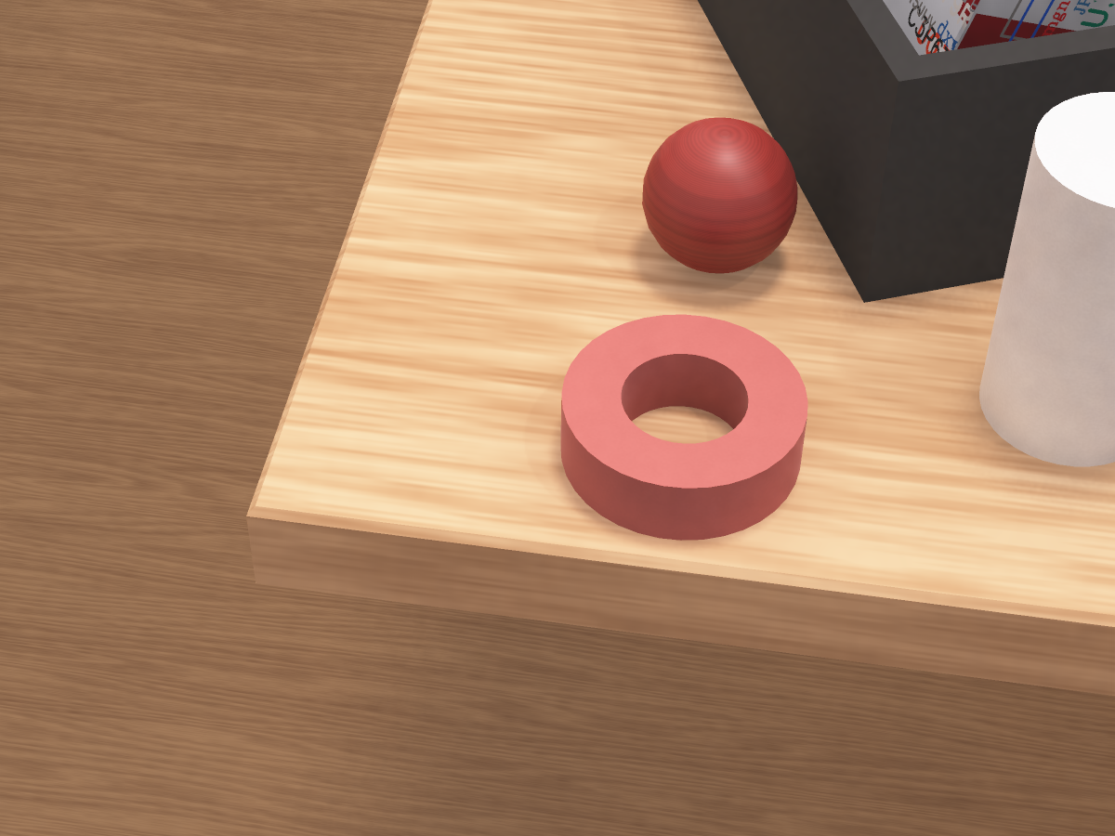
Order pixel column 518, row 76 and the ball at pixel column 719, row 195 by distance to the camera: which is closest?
The ball at pixel column 719, row 195 is closest.
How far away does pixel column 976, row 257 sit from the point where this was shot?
About 0.578 m.
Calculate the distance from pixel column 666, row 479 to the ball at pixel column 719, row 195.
0.091 m
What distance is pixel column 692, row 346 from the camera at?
Its depth is about 0.538 m.
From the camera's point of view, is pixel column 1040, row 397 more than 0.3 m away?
Yes.
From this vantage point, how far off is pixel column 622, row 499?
0.512 m or so.
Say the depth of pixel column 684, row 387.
0.544 m or so.
